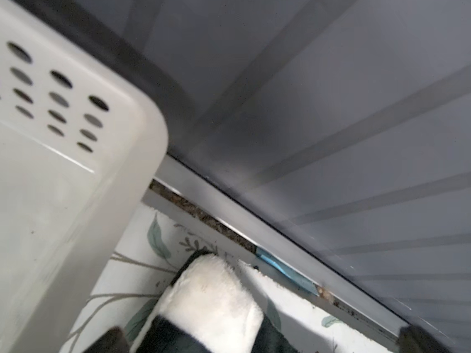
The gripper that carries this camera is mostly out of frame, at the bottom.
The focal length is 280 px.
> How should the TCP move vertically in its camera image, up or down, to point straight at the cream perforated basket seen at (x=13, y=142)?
up
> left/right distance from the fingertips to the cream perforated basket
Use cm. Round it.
left: 13
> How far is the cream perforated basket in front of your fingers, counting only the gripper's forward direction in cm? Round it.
7
